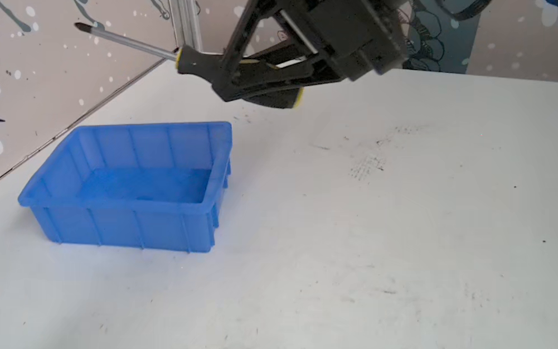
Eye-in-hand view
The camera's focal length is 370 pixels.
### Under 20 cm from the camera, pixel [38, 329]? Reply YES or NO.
NO

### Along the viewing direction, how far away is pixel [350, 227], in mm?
374 mm

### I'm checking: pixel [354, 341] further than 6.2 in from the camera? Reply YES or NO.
YES

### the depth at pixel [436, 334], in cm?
29.6 cm

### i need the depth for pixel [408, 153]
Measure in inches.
18.1 in

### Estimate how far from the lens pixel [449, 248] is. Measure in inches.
14.0 in

